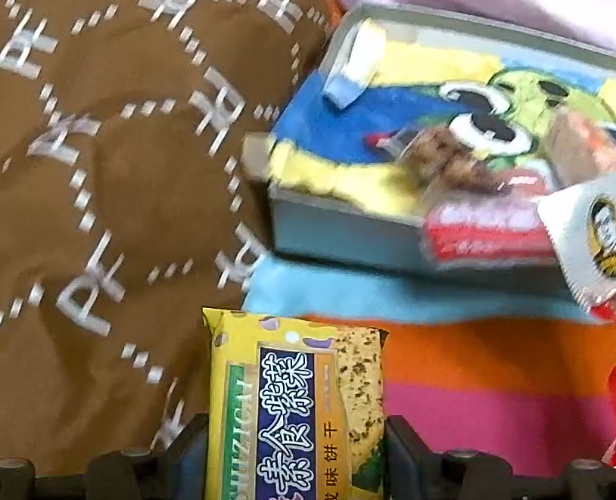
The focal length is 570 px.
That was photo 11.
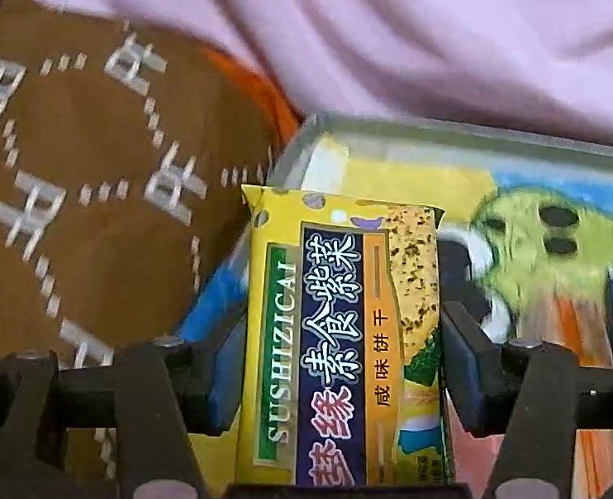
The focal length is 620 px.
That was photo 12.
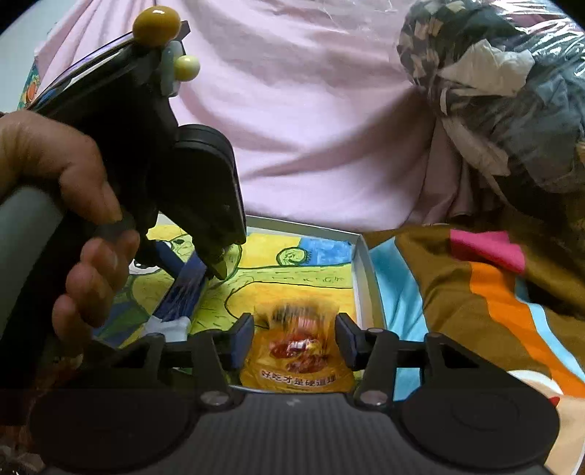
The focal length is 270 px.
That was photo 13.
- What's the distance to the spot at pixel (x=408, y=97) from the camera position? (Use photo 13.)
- 0.402 m
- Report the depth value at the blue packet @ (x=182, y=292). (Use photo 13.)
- 0.204 m
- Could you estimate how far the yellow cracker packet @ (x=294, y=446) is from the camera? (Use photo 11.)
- 0.138 m
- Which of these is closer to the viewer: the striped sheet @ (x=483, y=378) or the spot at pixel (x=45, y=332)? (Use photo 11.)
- the spot at pixel (x=45, y=332)
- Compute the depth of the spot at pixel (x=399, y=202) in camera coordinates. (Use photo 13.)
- 0.418 m
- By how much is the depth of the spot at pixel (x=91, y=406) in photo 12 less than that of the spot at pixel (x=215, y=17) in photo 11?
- 0.177 m
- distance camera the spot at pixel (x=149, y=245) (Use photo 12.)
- 0.268 m
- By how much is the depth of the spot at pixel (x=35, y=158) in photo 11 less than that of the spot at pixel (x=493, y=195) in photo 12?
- 0.161 m
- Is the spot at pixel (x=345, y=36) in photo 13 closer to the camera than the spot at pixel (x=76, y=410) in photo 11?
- no
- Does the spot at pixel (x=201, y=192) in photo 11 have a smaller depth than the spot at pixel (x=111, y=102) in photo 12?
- yes
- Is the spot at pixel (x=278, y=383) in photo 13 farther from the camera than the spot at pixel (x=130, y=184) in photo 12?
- no
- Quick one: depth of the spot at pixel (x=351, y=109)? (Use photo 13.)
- 0.414 m
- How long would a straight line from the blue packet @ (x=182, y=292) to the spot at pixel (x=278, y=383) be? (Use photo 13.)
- 0.116 m
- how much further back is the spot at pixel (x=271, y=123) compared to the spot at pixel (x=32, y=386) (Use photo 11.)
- 0.113 m
